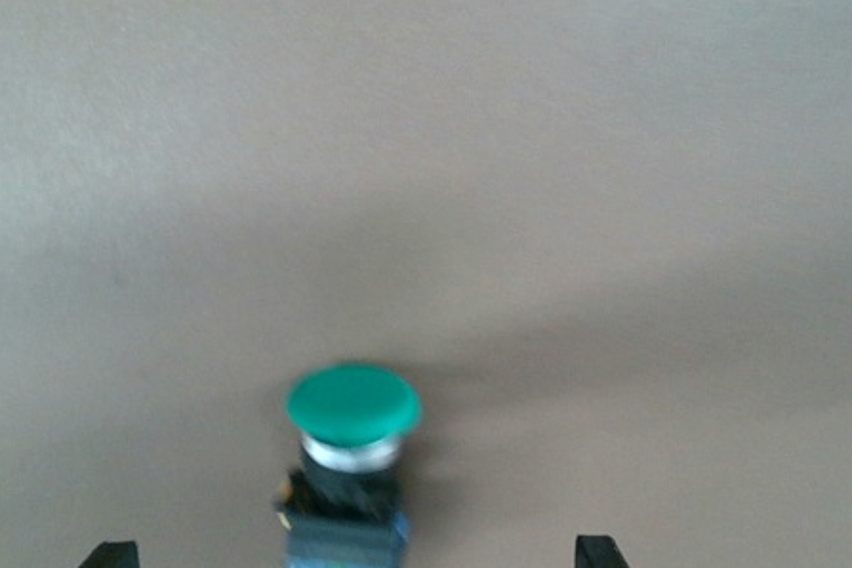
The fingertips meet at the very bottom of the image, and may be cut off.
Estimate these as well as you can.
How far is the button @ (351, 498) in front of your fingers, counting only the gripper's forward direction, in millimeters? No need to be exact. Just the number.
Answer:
50
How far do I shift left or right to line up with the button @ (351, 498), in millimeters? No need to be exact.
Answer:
6 to the left
